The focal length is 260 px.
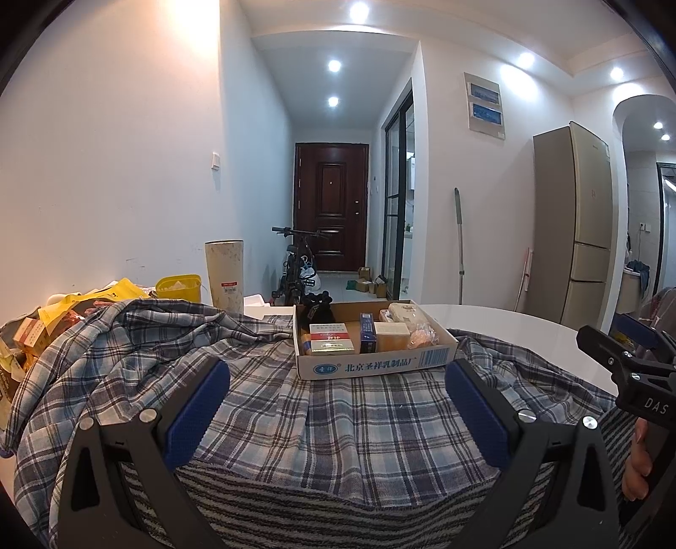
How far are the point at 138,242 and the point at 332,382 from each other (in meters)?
0.797

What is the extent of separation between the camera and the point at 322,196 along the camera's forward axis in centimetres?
402.1

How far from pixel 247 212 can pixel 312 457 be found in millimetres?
1923

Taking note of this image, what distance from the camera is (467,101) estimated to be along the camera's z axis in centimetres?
129.6

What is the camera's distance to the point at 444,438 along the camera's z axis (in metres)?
0.220

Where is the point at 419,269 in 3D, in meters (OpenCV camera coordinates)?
(0.550, -0.104, 1.685)

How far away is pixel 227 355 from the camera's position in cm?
36.5

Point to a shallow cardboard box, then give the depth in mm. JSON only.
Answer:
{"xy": [372, 363], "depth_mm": 330}

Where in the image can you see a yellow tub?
(179, 287)

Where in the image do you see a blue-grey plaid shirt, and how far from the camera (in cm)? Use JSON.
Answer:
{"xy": [338, 418], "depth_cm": 24.9}

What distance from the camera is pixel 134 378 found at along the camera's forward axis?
250mm

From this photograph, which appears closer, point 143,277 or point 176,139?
point 143,277

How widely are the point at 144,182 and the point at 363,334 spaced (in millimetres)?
871

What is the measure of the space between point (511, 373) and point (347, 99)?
3.305m

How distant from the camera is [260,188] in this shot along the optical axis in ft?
7.056

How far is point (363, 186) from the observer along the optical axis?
3.993 m

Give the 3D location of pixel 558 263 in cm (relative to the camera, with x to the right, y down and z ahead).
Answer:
(149.3, -14.8, 128.3)

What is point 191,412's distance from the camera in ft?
0.239

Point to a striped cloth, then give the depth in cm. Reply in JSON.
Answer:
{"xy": [338, 502], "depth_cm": 12.5}

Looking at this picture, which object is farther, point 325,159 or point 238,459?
point 325,159

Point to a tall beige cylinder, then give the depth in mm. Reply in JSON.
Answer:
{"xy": [224, 275], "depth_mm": 471}

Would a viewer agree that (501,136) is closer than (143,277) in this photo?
No

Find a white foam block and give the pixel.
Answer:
(258, 301)
